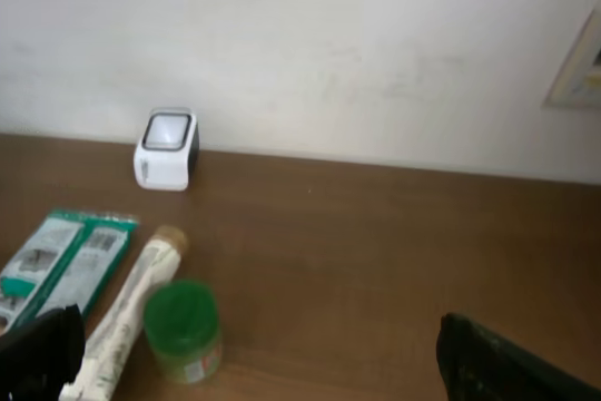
Which way, right or left, should you tell someone standing behind the camera and facing the same way to turn so the tube is straight ahead?
left
With respect to the tube, does a rightward slide of the gripper in the camera image move it away from it or toward it?
away from it
After mirroring the image left-to-right, is the green-lidded jar on the left or right side?
right
Dragging the green-lidded jar to the left in the image: away from the centre or toward the centre?
away from the centre
